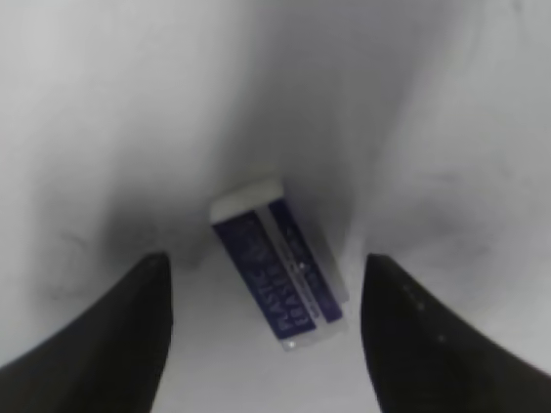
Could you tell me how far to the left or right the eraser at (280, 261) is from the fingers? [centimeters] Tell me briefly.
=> For the eraser at (280, 261): 0.4 cm right.
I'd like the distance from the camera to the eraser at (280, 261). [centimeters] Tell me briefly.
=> Depth: 12.3 cm.
